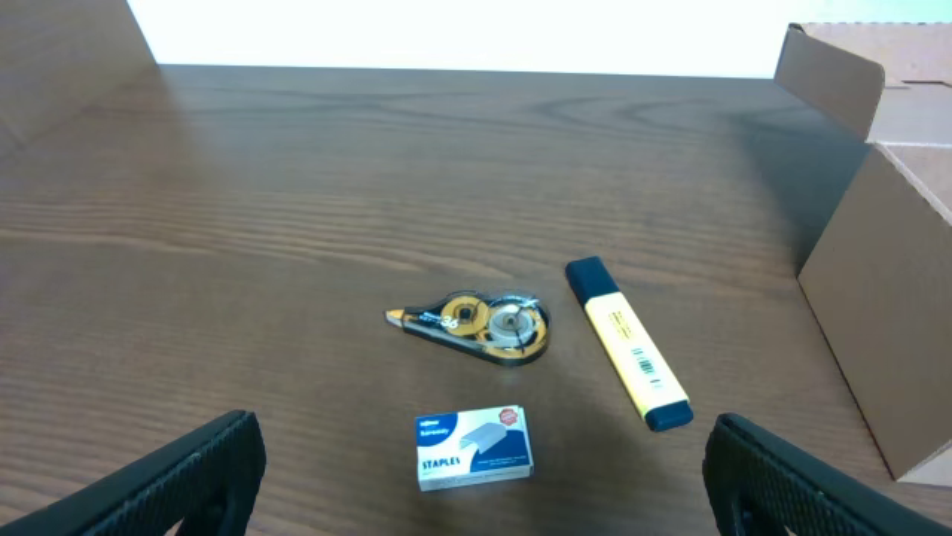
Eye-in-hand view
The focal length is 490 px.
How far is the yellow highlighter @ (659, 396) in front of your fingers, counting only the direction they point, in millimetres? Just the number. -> 117
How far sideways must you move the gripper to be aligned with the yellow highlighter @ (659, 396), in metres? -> right 0.09
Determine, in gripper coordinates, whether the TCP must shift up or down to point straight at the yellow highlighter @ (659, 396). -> down
